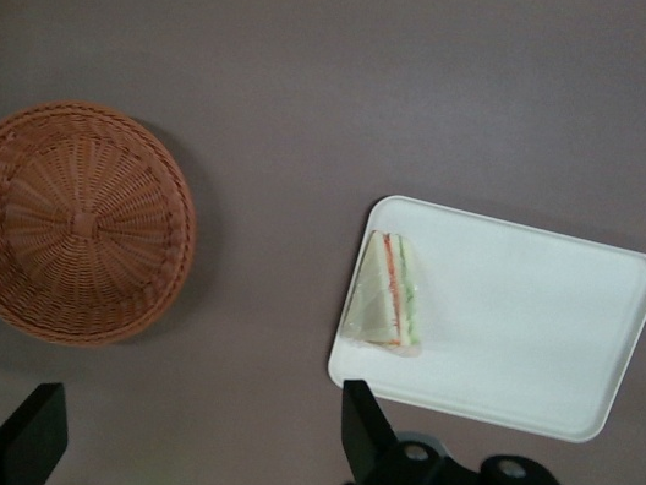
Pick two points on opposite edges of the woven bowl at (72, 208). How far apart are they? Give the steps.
Physical size ~ 29.1 cm
Opposite edges: (73, 102), (73, 344)
Size in the image = 344 - 102 = 242 px
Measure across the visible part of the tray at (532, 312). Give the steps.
Physical size ~ 26.5 cm
Opposite edges: (470, 417), (516, 224)
Size in the image = sqrt((516 - 470)**2 + (417 - 224)**2) = 198 px
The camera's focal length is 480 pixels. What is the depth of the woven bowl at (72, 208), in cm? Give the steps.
Depth = focal length * physical size / size in the image = 480 * 29.1 / 242 = 57.7 cm
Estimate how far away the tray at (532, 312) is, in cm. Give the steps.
Depth = focal length * physical size / size in the image = 480 * 26.5 / 198 = 64.2 cm
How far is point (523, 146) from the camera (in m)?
0.581
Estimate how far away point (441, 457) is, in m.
0.105
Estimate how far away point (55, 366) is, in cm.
64.8
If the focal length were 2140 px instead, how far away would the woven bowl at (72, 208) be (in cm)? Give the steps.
Depth = focal length * physical size / size in the image = 2140 * 29.1 / 242 = 257.3 cm
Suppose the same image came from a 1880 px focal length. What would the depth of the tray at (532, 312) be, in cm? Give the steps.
Depth = focal length * physical size / size in the image = 1880 * 26.5 / 198 = 251.6 cm
